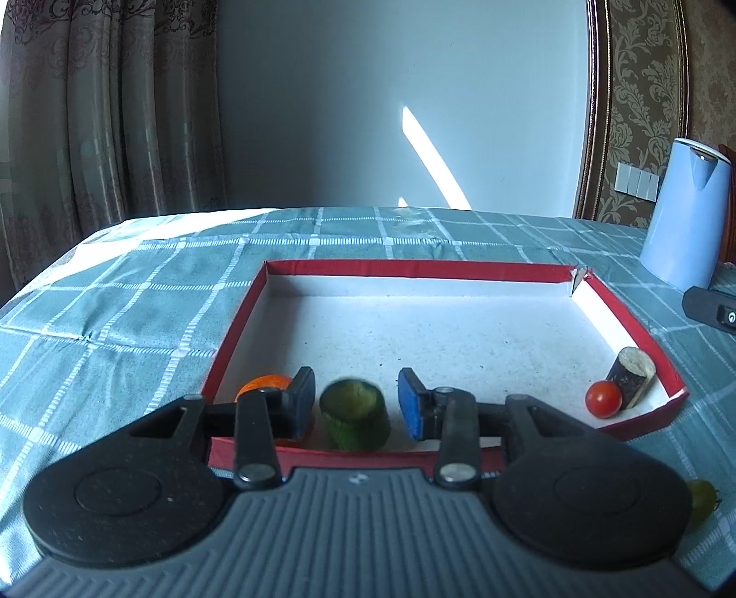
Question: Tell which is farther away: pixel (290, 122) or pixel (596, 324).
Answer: pixel (290, 122)

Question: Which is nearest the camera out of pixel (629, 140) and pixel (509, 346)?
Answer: pixel (509, 346)

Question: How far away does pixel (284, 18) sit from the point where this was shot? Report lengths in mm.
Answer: 857 millimetres

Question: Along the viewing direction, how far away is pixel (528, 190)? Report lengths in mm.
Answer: 956 millimetres

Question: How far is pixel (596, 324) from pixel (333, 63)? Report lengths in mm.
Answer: 1041 millimetres

